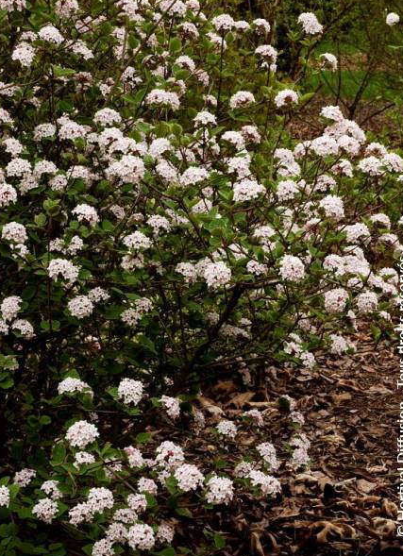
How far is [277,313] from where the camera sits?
3.07 meters

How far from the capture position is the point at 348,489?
4.02 m

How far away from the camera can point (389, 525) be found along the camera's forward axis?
3670mm

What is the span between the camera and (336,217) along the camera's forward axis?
9.77 feet

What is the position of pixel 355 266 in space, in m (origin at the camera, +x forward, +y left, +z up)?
(3.03, -0.56, 0.04)

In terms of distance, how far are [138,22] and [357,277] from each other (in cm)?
158

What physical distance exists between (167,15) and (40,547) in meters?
2.42

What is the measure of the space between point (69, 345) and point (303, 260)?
1028mm

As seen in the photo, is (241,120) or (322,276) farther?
(241,120)

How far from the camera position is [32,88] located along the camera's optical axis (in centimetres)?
341

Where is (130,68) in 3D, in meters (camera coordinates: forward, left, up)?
(3.66, 0.31, 0.93)

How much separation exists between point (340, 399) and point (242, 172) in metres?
2.39

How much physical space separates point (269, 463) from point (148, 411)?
0.54m

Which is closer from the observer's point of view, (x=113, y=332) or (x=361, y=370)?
(x=113, y=332)

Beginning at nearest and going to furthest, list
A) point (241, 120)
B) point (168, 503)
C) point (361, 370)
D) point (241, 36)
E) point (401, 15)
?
1. point (168, 503)
2. point (241, 120)
3. point (241, 36)
4. point (361, 370)
5. point (401, 15)

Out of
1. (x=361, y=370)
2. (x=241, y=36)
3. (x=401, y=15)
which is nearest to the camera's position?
(x=241, y=36)

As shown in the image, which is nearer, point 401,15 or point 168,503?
point 168,503

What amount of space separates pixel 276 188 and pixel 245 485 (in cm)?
111

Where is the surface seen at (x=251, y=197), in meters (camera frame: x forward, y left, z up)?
(2.87, -0.17, 0.28)

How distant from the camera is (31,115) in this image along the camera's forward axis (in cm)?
341

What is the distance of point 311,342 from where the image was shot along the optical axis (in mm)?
3246

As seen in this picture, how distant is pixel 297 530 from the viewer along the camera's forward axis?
373cm

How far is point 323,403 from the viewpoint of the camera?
4.97m
